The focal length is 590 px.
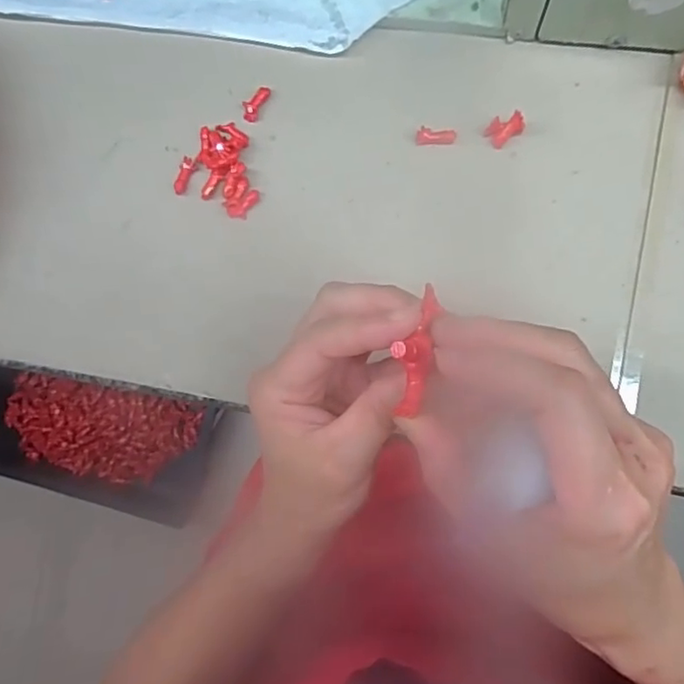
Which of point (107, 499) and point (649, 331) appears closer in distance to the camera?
point (649, 331)

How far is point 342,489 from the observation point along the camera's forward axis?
0.238m

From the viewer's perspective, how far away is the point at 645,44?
0.334 meters

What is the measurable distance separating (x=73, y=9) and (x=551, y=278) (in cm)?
34.3

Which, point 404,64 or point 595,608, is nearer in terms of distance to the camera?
point 595,608

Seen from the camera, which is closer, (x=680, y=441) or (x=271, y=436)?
(x=271, y=436)

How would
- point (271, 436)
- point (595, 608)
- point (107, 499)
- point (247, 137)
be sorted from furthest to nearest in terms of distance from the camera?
point (107, 499) → point (247, 137) → point (271, 436) → point (595, 608)

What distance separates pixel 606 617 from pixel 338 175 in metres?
0.270

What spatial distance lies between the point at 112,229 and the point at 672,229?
1.121 feet

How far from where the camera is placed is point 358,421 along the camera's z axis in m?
0.239

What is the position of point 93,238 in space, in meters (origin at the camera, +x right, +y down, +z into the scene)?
(-0.160, -0.067, 0.379)

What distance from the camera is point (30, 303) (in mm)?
381

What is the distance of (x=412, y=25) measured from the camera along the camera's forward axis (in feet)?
1.159

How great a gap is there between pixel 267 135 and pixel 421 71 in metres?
0.102

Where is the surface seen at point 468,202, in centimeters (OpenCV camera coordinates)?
(7.6, -8.4, 35.4)

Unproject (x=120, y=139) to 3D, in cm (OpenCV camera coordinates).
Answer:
(-14.2, -13.0, 37.6)

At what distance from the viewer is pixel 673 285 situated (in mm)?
338

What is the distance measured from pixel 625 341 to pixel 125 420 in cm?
93.2

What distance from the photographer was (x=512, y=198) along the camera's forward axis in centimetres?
35.3

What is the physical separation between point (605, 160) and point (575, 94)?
0.042 meters

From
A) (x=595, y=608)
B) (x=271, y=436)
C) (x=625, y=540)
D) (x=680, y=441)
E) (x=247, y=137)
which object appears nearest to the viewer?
(x=625, y=540)

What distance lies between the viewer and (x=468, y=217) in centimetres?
35.4

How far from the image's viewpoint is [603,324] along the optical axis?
1.123 ft
